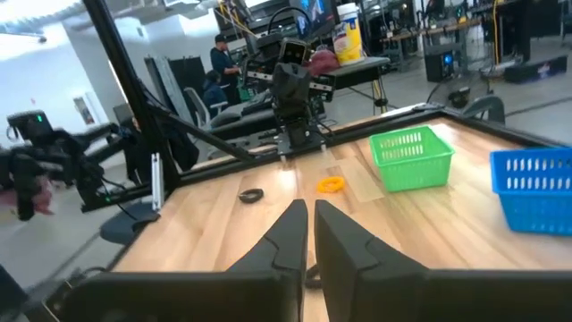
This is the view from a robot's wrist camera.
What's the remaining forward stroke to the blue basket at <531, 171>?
24.5 cm.
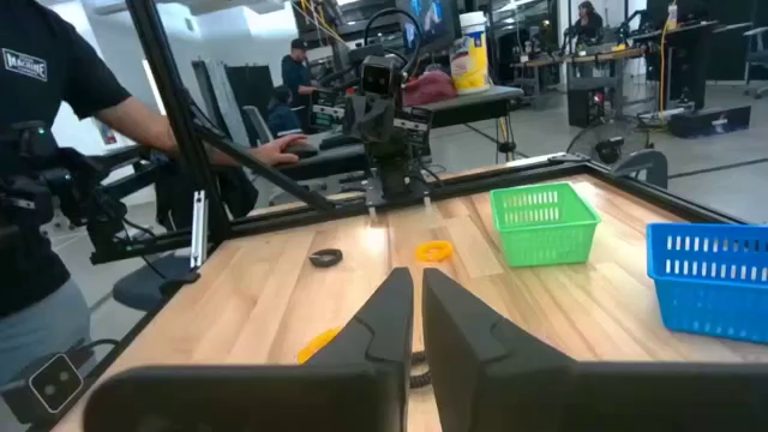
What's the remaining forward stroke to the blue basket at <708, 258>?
23.9 cm.
